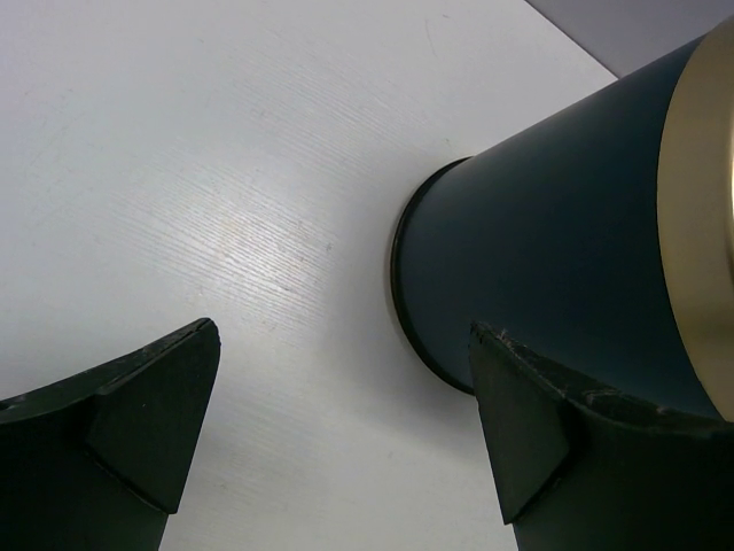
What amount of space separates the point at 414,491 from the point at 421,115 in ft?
1.141

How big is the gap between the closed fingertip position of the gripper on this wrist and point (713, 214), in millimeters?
135

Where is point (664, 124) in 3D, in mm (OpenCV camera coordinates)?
(121, -62, 176)

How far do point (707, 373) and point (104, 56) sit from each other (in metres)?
0.419

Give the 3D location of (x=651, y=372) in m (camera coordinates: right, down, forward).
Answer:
(0.124, 0.039, 0.189)

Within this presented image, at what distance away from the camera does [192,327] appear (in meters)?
0.134

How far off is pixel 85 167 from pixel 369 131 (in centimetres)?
23.3

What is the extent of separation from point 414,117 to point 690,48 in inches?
10.05

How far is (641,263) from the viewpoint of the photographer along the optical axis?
17.9 centimetres

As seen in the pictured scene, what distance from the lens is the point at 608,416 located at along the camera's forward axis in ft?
0.232

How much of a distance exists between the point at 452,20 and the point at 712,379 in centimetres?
41.5

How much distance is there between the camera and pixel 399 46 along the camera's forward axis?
427 millimetres

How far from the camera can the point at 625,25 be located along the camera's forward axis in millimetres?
473

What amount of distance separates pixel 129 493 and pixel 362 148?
357 mm

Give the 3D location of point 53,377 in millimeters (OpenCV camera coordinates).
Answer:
(-215, 68, 314)

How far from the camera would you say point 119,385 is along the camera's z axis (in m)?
0.089

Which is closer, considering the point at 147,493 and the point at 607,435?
the point at 607,435

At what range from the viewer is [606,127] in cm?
21.0

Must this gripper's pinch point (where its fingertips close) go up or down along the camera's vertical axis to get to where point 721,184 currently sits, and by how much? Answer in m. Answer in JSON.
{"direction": "up", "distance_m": 0.050}

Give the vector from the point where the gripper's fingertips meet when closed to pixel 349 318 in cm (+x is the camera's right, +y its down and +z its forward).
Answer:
(-0.2, 1.7, 24.1)

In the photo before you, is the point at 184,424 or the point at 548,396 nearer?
the point at 548,396

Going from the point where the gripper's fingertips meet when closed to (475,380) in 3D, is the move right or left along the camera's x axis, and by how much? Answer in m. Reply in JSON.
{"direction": "right", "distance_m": 0.042}

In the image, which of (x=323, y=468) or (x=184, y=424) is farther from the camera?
(x=323, y=468)

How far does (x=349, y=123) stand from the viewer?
40.3cm

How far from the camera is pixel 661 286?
6.78 inches

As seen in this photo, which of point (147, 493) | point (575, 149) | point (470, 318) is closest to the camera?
point (147, 493)

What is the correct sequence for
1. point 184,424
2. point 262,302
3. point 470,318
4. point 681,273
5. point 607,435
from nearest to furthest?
point 607,435
point 184,424
point 681,273
point 470,318
point 262,302
